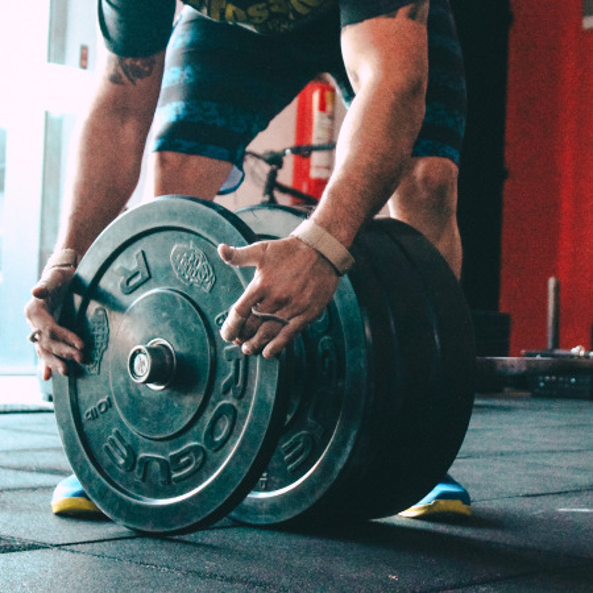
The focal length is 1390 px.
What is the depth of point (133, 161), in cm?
218.0
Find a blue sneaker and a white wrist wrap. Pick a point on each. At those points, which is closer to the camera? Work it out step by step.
Blue sneaker: at (442, 502), depth: about 207.0 cm
White wrist wrap: at (324, 245), depth: about 175.0 cm
Comparison: 175.0 < 207.0
Closer: white wrist wrap
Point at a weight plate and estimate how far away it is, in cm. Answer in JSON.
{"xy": [165, 370], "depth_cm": 181.8}
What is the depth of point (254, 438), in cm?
173.5
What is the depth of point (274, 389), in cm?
172.6
